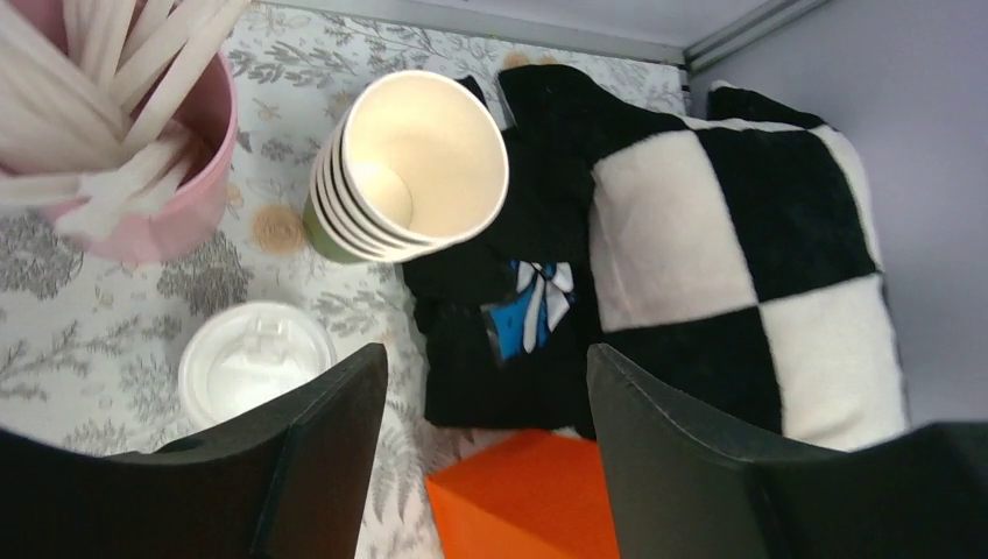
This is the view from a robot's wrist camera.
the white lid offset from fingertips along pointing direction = 9 centimetres.
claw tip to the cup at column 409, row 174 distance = 22 centimetres.
